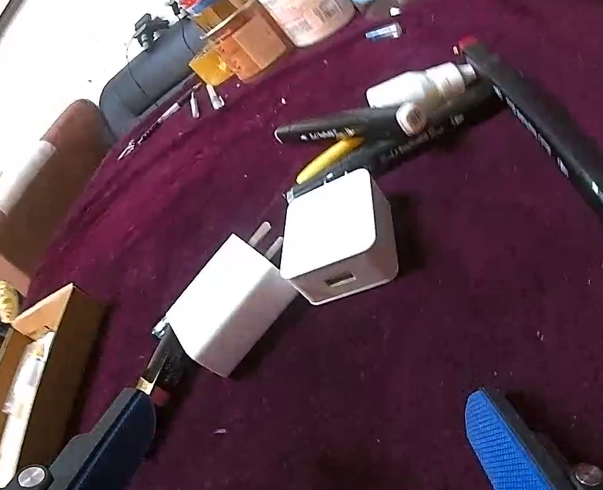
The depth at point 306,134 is 25.3 centimetres.
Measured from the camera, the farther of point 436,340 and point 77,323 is point 77,323.
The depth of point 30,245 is 127.0 centimetres.
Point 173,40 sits 137.0 centimetres from the camera.
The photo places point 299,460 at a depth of 13.4 centimetres.
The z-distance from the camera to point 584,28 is 17.6 centimetres.
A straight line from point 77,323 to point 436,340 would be 28.0 centimetres long.
